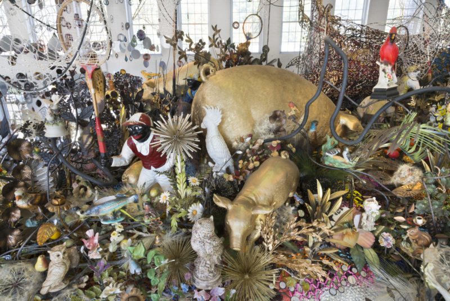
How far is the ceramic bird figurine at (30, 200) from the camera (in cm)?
93.4
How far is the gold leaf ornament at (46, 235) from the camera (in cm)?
89.5
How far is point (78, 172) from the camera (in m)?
1.077
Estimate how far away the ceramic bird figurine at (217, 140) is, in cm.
108.2
